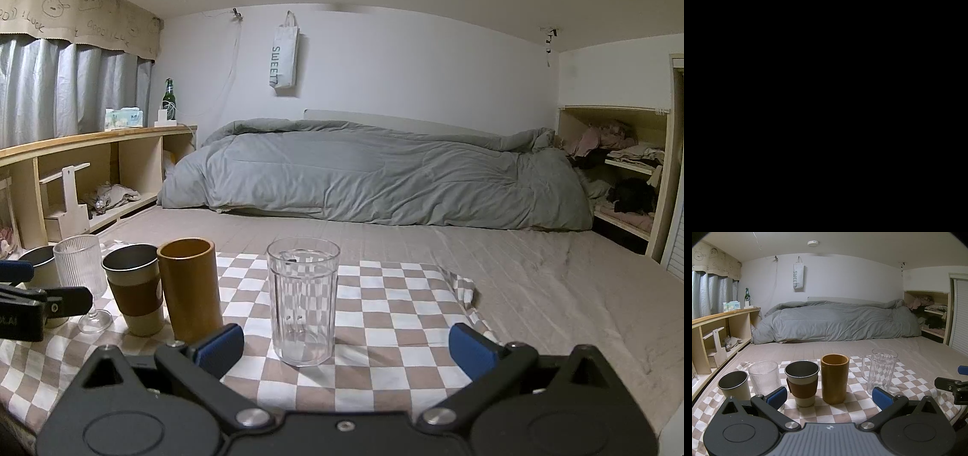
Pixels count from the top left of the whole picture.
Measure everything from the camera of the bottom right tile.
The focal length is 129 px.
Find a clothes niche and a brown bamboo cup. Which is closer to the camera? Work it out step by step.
Clothes niche: pixel (933, 312), depth ≈ 109.8 cm
Brown bamboo cup: pixel (834, 378), depth ≈ 29.9 cm
Comparison: 29.9 < 109.8
Closer to the camera: brown bamboo cup
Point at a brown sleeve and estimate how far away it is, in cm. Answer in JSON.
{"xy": [802, 384], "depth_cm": 27.5}
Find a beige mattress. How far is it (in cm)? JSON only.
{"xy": [916, 353], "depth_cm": 86.6}
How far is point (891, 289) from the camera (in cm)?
146.7
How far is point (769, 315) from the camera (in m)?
1.061
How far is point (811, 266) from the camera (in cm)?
119.9
